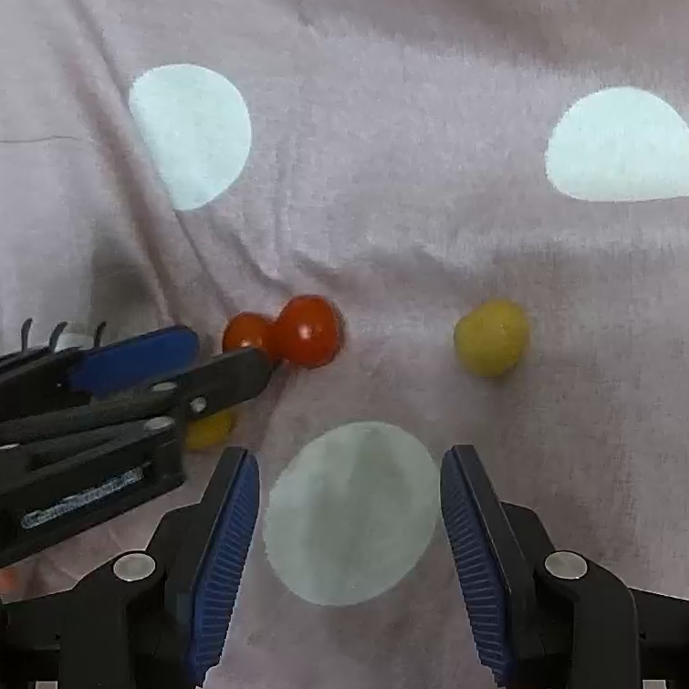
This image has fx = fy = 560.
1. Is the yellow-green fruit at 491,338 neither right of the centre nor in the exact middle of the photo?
No
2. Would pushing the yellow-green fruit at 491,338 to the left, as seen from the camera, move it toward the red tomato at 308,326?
Yes
